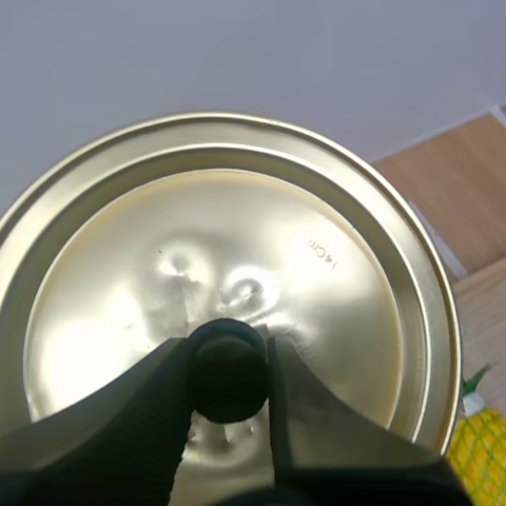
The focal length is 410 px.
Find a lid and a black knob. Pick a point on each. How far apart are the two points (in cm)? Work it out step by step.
Lid: at (203, 286), depth ≈ 14.8 cm
Black knob: at (229, 370), depth ≈ 11.6 cm
Offset across the image ≈ 2.5 cm
Depth offset = 14.8 − 11.6 = 3.2 cm
Total distance = √(offset across the image² + depth offset²) = √(2.5² + 3.2²) = 4.1 cm
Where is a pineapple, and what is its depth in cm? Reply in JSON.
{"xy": [498, 459], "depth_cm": 24.5}
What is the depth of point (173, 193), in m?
0.15
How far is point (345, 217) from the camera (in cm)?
15.3
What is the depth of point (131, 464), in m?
0.08
